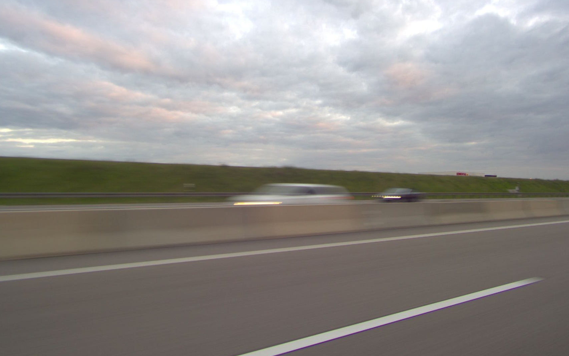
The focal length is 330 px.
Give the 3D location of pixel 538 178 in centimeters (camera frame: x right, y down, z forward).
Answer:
(5402, 16, 7099)

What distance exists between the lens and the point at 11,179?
76.9 ft

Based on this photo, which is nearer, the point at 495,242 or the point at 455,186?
the point at 495,242

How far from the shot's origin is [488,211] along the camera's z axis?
13970 mm

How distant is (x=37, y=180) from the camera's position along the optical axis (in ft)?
79.9

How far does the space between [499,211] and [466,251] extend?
870cm

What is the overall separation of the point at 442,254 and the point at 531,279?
1843mm

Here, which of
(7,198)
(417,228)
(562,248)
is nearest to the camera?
(562,248)

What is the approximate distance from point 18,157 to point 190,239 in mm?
26567

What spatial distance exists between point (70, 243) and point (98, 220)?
0.62m

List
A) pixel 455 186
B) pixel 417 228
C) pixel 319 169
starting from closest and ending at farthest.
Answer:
pixel 417 228
pixel 319 169
pixel 455 186

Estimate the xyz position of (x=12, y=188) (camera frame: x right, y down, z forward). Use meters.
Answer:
(-19.09, 0.74, 22.84)

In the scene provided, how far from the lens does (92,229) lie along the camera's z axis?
6.49m

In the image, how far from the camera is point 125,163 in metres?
29.8

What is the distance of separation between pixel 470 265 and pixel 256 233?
465cm

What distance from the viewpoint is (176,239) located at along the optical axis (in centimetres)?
721

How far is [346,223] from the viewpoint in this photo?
9831 mm

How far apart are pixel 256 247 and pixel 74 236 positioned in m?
3.63

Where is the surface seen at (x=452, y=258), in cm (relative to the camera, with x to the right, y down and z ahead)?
(338, 156, 666)

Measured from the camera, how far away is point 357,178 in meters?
42.6

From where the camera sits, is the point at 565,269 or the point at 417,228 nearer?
the point at 565,269

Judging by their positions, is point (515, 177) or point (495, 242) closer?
point (495, 242)

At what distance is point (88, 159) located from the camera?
95.2ft
